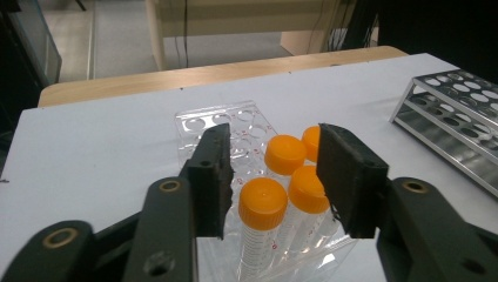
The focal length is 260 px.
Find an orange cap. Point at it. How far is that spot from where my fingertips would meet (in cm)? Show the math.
Where the fingertips would meet: at (271, 145), depth ≈ 11.2 cm
Orange cap: at (263, 195), depth ≈ 10.8 cm
Forward = object depth − fingertip depth = 10.8 − 11.2 = -0.4 cm
Right of the fingertips ≈ -0.4 cm
Down from the fingertips ≈ 2.1 cm
Total distance = √(forward² + right² + down²) = √((-0.4)² + (-0.4)² + 2.1²) = 2.2 cm
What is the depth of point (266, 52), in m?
2.195
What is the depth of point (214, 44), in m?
2.227
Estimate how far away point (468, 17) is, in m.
1.011
